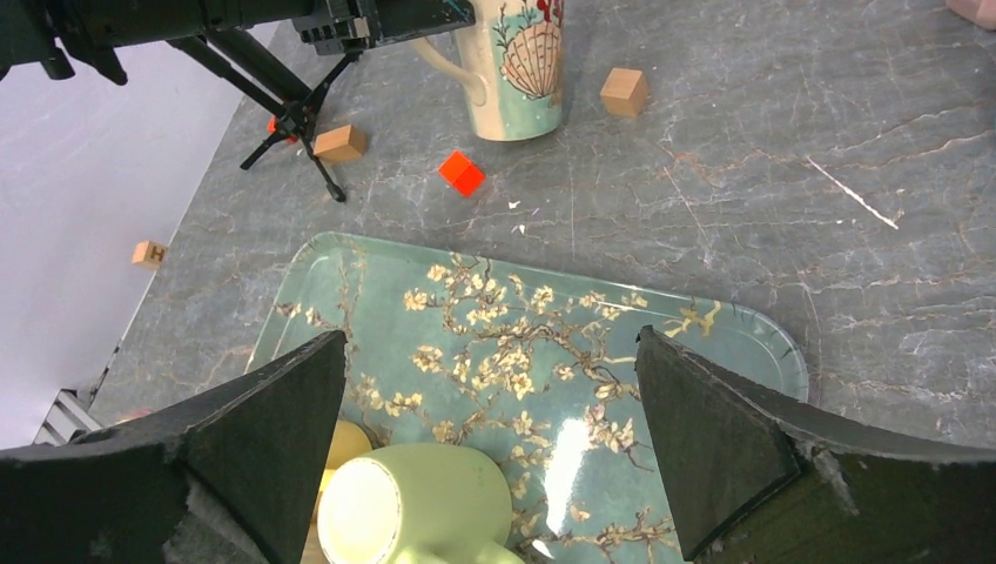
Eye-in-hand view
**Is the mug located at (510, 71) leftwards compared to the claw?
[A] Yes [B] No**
[B]

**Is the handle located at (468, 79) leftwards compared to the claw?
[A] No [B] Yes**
[B]

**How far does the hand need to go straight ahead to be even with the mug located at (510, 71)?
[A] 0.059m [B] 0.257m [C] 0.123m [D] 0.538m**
[B]

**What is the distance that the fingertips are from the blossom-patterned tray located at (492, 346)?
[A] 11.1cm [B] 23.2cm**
[B]

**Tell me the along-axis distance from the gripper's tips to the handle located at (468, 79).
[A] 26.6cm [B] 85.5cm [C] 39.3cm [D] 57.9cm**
[A]

